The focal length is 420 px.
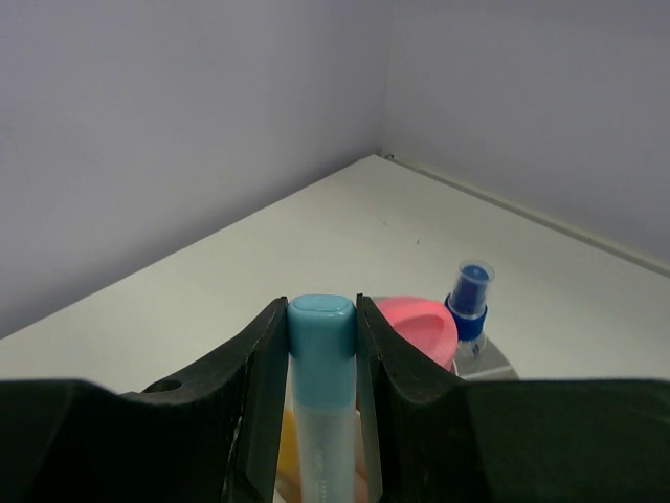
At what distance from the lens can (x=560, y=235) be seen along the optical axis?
479mm

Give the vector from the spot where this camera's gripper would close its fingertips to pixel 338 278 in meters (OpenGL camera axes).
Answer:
(0.007, -0.004, -0.263)

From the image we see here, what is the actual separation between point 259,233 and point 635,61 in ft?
1.403

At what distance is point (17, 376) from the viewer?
0.319 metres

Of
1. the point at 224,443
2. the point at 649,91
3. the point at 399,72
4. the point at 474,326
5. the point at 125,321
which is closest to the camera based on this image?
the point at 224,443

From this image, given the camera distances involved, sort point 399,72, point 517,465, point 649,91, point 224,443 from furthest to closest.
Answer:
point 399,72 → point 649,91 → point 224,443 → point 517,465

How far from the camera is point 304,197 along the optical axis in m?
0.529

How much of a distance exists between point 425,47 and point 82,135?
0.435 m

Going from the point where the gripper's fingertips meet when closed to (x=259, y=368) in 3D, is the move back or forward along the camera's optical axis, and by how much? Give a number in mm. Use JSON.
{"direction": "back", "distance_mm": 59}

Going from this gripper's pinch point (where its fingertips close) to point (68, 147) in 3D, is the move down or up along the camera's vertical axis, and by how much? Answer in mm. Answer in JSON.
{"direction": "up", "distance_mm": 109}

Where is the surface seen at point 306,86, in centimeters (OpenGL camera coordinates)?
(-3.8, 20.4, -50.1)

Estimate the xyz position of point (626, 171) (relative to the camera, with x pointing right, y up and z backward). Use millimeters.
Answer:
(323, 93, -457)

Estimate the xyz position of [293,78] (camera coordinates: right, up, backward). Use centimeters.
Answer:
(-5.1, 20.6, -48.2)

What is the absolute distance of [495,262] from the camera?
43.6 cm

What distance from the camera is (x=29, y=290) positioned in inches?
14.55

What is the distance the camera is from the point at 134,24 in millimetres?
339

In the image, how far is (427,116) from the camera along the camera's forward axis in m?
0.602

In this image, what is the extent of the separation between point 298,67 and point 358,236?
0.209 meters

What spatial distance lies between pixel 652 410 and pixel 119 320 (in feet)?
1.314

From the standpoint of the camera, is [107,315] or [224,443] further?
[107,315]

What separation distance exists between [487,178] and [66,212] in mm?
505

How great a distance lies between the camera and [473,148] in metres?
0.574

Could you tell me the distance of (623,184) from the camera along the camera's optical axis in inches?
18.29

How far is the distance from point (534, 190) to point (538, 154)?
0.047 meters

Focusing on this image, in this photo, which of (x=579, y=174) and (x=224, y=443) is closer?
(x=224, y=443)

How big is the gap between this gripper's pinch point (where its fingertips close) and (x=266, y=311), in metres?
0.025
